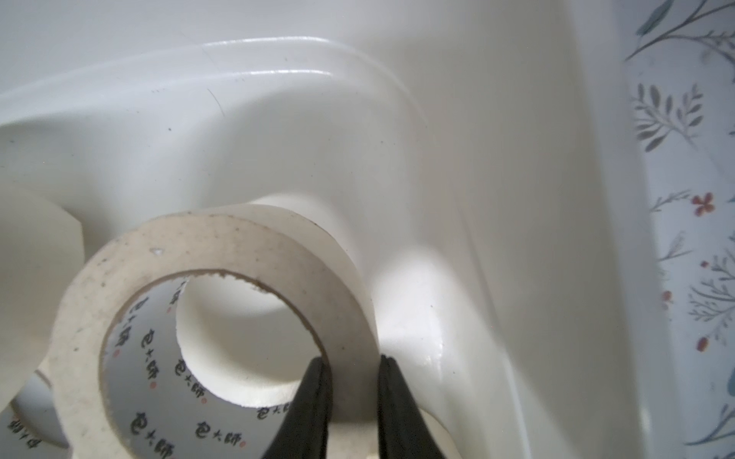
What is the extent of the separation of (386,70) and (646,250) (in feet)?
0.59

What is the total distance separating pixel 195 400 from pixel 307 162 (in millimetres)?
122

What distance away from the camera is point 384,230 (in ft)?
0.48

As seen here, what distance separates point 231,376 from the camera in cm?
15.1

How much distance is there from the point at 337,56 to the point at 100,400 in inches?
6.76

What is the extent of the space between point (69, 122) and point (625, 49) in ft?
1.02

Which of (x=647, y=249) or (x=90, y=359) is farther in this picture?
(x=647, y=249)

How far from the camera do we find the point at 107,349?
9.6cm

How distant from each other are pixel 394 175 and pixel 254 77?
0.09 meters

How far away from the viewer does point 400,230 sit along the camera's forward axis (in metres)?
0.15

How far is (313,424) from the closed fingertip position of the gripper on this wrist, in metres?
0.04

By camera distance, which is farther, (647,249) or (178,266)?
(647,249)

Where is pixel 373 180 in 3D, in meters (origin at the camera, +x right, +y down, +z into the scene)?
(0.008, -0.024, 0.144)

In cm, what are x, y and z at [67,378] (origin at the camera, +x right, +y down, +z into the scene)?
(-10.5, 5.2, 9.3)

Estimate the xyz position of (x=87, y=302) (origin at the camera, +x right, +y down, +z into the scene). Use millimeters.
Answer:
(-96, 25, 91)

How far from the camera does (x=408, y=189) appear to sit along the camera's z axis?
14.4 centimetres

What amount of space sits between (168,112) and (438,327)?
7.47 inches

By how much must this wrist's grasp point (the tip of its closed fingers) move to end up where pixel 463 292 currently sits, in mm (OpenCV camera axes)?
(60, -15, 54)

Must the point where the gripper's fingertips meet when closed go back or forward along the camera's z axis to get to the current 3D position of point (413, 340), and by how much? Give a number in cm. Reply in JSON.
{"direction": "forward", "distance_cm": 5.7}

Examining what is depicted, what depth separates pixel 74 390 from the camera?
93 millimetres

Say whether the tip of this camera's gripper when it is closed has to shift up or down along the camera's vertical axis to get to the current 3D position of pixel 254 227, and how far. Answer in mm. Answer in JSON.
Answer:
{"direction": "up", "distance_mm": 50}

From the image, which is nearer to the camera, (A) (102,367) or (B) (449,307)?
(A) (102,367)

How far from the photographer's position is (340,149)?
5.60 inches

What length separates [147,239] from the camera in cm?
8.8

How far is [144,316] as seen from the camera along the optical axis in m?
0.11
